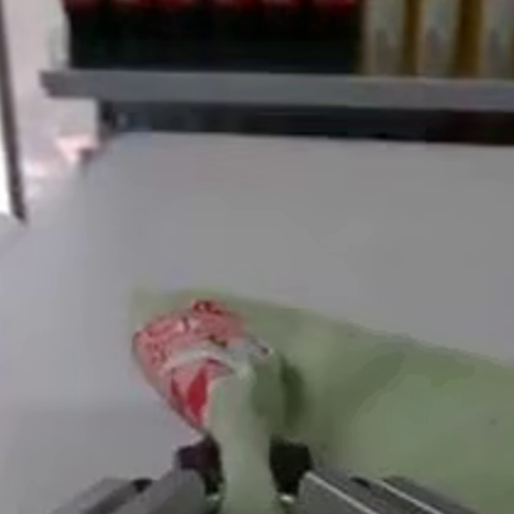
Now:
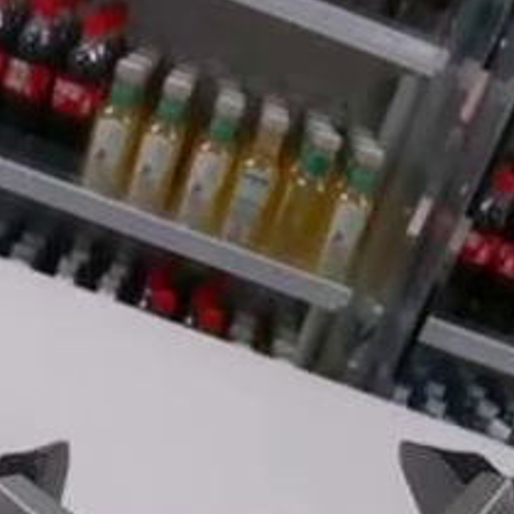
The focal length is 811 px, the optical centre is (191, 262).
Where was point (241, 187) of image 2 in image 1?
out of view
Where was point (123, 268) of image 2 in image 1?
hidden
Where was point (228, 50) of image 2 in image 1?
out of view
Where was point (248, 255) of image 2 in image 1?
out of view
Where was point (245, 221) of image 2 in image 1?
out of view
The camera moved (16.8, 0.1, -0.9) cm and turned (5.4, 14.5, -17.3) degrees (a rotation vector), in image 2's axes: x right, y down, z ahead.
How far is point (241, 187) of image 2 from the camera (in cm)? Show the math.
Same point in image 1: out of view, so can't triangulate
Depth by eye: about 116.9 cm
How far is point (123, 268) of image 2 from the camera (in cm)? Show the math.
Same point in image 1: hidden, so can't triangulate
Depth by eye: about 134.4 cm
